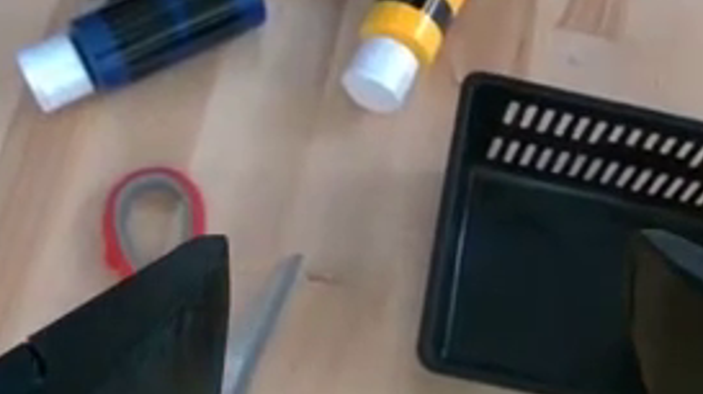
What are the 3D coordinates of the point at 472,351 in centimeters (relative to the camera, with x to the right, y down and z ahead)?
(4.6, 5.8, 32.4)

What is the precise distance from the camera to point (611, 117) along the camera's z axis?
0.311m

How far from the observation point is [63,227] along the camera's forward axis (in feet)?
1.081

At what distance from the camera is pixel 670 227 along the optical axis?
0.352 metres

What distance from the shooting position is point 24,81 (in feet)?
1.148

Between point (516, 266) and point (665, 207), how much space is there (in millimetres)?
71

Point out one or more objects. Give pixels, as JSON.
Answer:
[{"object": "black basket", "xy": [632, 245]}]

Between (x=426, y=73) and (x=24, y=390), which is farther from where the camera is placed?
(x=426, y=73)

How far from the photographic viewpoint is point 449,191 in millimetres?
292

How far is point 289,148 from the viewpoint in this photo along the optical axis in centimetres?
35.0

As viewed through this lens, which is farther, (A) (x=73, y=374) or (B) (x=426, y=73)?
(B) (x=426, y=73)

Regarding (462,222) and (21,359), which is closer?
(21,359)

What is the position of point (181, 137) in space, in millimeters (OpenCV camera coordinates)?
(-70, -25, 347)

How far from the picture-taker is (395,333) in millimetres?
326

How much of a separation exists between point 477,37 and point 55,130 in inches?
7.35

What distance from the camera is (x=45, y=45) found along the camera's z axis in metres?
0.326

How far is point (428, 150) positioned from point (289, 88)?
0.065 meters

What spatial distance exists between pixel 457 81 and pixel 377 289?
0.101 meters
